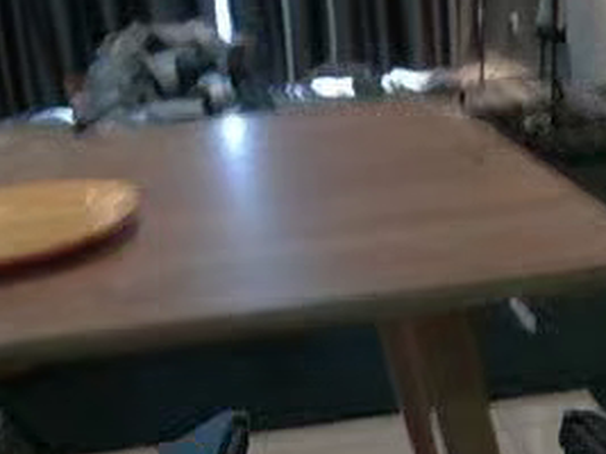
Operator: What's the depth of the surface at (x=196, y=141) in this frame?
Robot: It's about 41.5 in away.
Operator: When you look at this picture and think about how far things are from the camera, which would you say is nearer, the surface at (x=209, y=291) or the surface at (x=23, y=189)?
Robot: The surface at (x=209, y=291) is closer.
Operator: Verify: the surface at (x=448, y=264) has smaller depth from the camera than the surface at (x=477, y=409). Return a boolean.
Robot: True
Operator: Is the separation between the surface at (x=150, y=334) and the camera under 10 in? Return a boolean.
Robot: False
